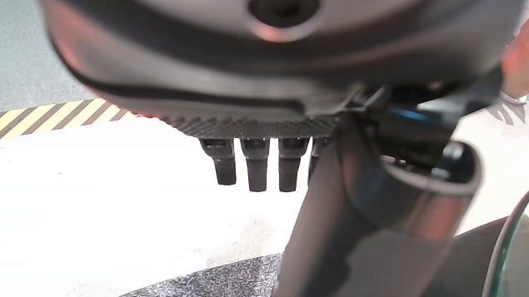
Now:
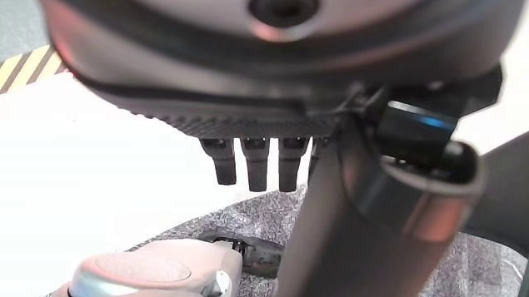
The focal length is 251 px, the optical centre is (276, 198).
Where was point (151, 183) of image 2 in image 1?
[122, 241]
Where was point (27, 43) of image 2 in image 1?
[34, 100]
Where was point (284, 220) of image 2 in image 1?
[253, 291]
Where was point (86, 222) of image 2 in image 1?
[42, 276]
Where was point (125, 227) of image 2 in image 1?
[82, 286]
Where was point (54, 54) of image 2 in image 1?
[59, 112]
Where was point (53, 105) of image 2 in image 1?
[44, 156]
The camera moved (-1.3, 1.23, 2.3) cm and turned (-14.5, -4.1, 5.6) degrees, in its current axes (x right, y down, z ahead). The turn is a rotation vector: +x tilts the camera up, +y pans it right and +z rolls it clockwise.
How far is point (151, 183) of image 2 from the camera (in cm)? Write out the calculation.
In image 1: (122, 241)
Lens distortion: small
Corrected for the turn = (122, 241) rotated by (14.5, 4.1, -5.6) degrees = (150, 190)
Disparity in y = 190 - 183 = 7 px, too small to triangulate
Depth ≈ 51.0 cm
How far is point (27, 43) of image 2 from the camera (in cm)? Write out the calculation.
In image 1: (34, 100)
Lens distortion: too large to triangulate
Depth ≈ 52.6 cm
